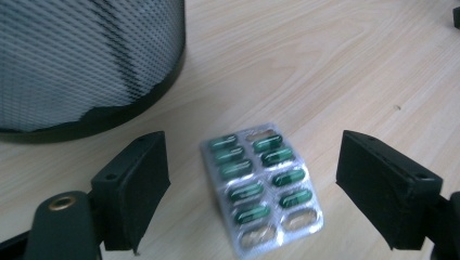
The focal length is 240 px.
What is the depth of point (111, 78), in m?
0.141
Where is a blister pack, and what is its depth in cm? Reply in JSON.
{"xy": [257, 171], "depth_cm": 15.8}
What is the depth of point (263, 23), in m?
0.257
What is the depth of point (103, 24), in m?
0.116
